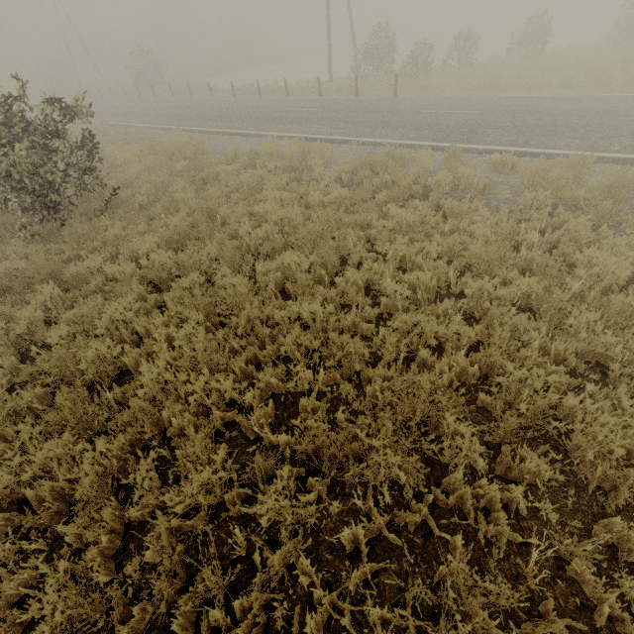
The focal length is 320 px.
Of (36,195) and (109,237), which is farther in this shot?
(36,195)

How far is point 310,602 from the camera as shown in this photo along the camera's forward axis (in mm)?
2641

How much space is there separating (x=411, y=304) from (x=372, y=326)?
96cm

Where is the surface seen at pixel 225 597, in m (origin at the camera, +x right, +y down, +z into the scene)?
(-0.79, 2.41, 2.72)

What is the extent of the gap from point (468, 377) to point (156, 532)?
3704mm

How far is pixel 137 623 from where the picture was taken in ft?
8.29

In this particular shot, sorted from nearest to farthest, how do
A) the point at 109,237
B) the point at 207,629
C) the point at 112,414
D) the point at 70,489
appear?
1. the point at 207,629
2. the point at 70,489
3. the point at 112,414
4. the point at 109,237

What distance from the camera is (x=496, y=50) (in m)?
33.3

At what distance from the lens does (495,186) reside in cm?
766

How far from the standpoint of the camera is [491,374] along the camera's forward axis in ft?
13.1

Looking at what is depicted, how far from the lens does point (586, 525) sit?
9.26ft

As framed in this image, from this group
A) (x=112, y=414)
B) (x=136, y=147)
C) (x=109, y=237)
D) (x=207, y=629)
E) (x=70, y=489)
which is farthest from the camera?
(x=136, y=147)

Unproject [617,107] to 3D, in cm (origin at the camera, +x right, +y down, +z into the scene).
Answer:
(986, -687, 1040)

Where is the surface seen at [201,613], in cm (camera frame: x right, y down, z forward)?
(-97, 249, 266)

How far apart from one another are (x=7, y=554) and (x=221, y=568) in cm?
223

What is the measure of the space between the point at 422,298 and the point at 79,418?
4.95m

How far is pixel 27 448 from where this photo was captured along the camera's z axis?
12.7ft

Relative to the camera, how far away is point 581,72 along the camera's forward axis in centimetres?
1496

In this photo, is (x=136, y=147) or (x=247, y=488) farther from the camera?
(x=136, y=147)

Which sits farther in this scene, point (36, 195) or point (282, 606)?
point (36, 195)

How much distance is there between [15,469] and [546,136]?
1342 cm

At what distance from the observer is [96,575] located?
9.65 feet
